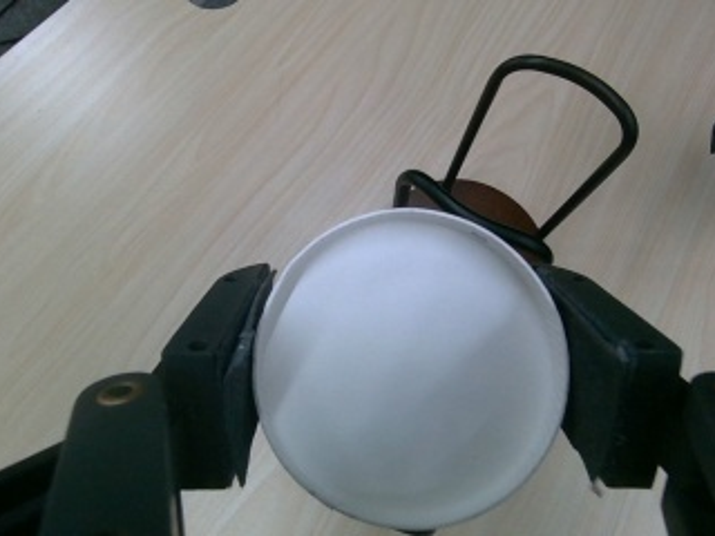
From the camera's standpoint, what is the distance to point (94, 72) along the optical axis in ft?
1.16

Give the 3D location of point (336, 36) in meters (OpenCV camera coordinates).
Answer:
(-0.017, -0.179, 0.374)

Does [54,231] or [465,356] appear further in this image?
[54,231]

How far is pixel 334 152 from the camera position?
0.34 meters

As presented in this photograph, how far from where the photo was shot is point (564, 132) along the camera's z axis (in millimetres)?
350

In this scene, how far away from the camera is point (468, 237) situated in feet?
0.27

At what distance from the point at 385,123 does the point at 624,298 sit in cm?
19.7

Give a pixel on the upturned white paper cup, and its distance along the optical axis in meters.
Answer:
(412, 369), 0.081 meters

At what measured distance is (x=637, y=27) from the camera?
1.273 feet

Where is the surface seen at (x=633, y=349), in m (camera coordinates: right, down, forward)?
(0.039, 0.012, 0.069)

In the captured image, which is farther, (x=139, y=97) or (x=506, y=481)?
(x=139, y=97)

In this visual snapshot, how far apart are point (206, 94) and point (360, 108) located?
11.2 cm

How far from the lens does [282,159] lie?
334 millimetres

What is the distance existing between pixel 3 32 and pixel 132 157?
4.187ft

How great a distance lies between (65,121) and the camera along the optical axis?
33.9 centimetres

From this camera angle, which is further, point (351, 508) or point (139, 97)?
point (139, 97)

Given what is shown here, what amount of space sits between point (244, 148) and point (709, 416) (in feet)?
1.04

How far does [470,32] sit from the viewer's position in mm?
380
